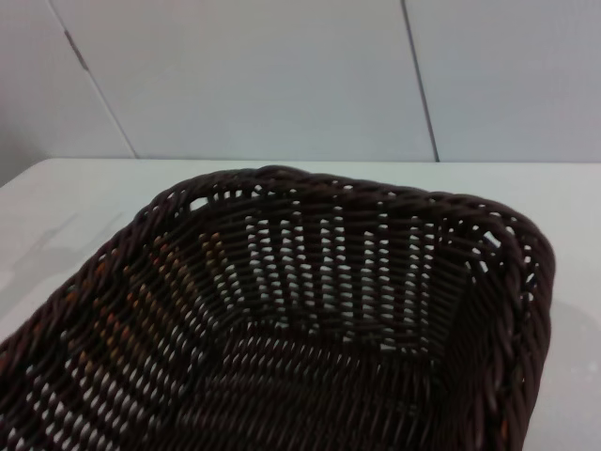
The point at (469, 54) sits 36.3cm from the camera.
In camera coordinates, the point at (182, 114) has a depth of 54.1cm.
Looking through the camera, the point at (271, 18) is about 41.2cm away.
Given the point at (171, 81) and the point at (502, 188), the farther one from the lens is the point at (171, 81).
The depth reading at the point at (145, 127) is 58.3cm.
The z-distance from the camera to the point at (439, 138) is 42.3cm.
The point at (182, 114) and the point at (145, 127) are 6.4cm apart.
